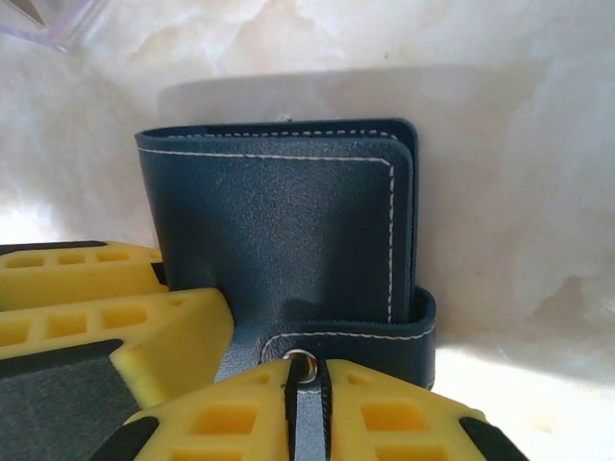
the spot at pixel 4,251 distance from the spot at pixel 103,22 (millimetres):
76
additional distance the spot at pixel 4,251 beyond the holder at pixel 279,230 (millimetres):
26
range to the spot at pixel 474,173 (millimetres):
81
the holder at pixel 279,230 ↔ the spot at pixel 85,25 distance (millimetres):
93
the spot at pixel 381,280 depth value (millimetres):
84
